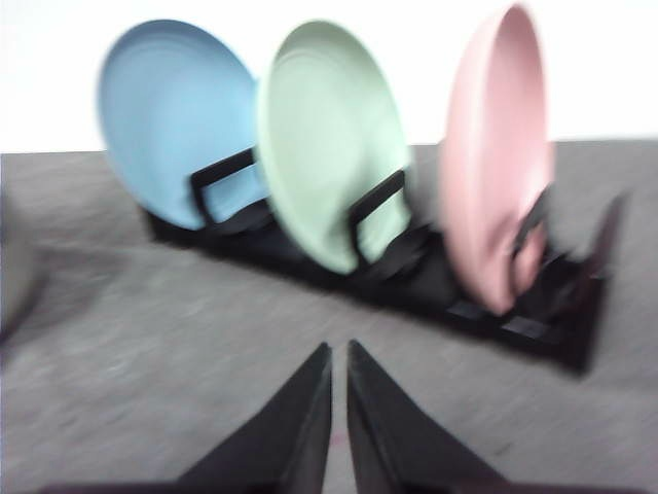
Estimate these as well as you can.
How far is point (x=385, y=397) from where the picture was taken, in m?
0.093 metres

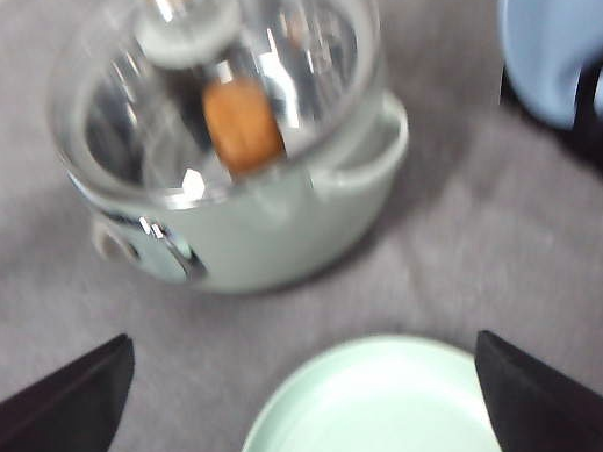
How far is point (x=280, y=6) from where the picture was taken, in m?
0.406 metres

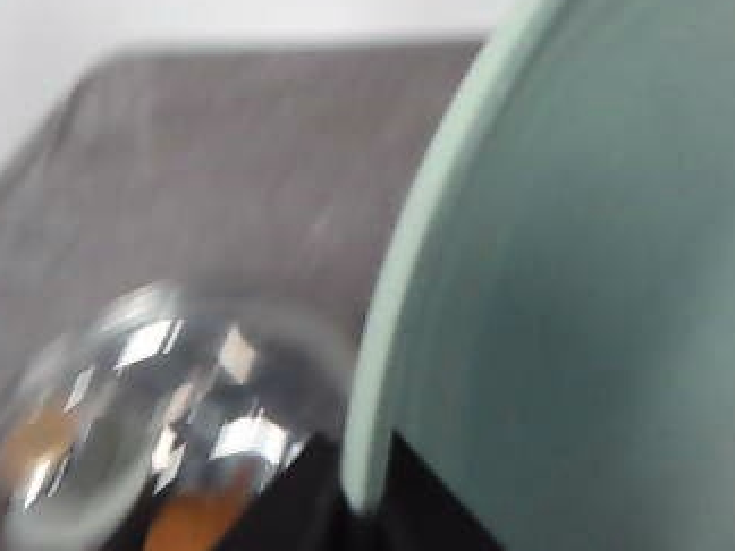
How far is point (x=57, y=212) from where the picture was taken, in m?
0.899 metres

